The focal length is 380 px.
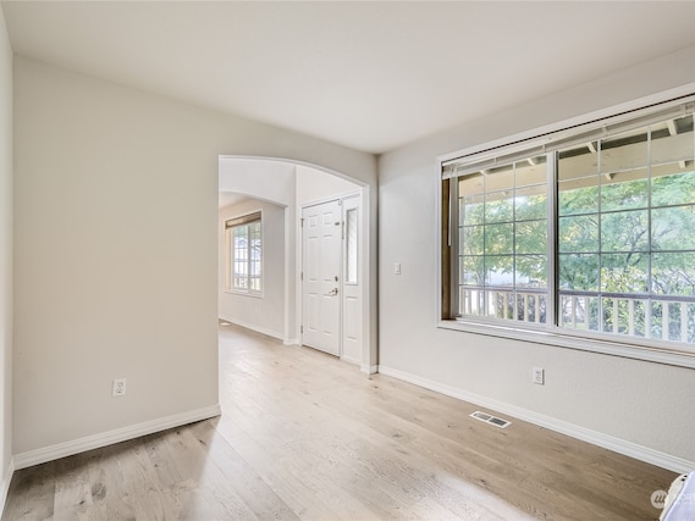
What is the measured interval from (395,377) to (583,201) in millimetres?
2389

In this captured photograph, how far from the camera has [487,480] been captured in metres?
2.08

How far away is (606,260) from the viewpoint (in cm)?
255

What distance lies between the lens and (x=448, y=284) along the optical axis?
3.52m

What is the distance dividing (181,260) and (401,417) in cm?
205

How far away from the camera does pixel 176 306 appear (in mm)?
2757

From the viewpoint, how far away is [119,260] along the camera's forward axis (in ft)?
8.28

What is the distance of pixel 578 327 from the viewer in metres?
2.77

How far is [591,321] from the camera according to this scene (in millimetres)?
2681

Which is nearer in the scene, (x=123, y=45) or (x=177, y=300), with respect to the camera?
(x=123, y=45)

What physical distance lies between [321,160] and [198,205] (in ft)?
4.36

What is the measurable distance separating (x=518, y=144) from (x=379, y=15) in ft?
5.36

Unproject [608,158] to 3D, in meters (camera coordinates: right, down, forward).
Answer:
(1.79, -0.70, 2.56)

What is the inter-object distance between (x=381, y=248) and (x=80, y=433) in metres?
2.96

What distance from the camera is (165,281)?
2.71 metres

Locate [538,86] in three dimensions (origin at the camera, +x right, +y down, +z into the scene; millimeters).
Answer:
(1314, -1204, 2581)

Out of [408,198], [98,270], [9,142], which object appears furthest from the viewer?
[408,198]

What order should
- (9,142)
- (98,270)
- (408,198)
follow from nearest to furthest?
(9,142) → (98,270) → (408,198)

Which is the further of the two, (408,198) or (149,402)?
(408,198)

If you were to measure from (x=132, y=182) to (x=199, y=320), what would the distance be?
3.56 ft

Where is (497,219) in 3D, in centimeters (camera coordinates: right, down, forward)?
(129, -36, 322)

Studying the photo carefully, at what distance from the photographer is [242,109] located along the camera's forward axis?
2.94 m

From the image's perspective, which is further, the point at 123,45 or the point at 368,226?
the point at 368,226
